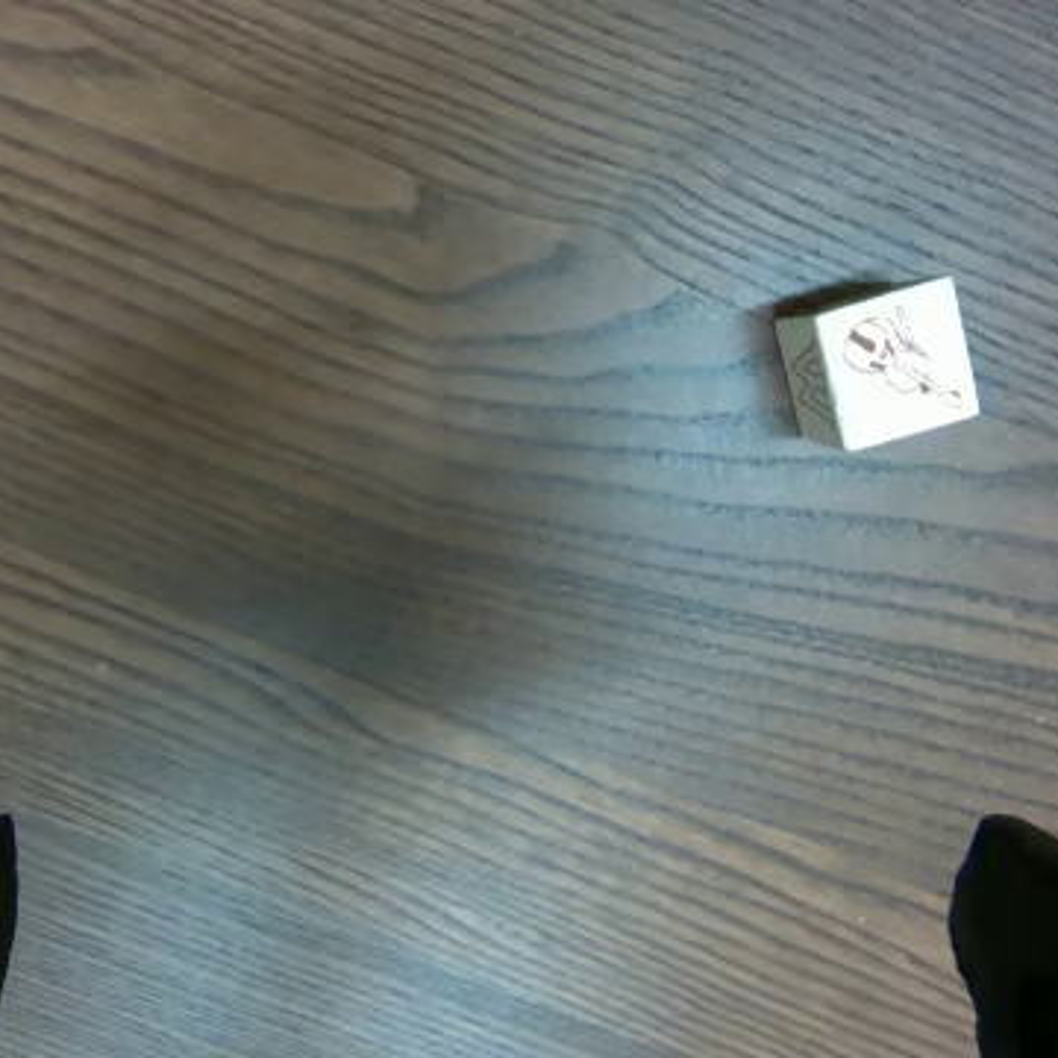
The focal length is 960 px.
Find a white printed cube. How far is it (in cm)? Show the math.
Location: (877, 362)
Edges: (863, 301), (896, 435)
Span in the image = √((896 - 863)² + (435 - 301)²) = 138 px
Actual span ≈ 3.0 cm
Distance = focal length · actual span / span in the image = 960 · 3.0 / 138 = 20.9 cm
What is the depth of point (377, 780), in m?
0.256
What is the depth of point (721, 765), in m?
0.253
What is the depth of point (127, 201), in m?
0.230
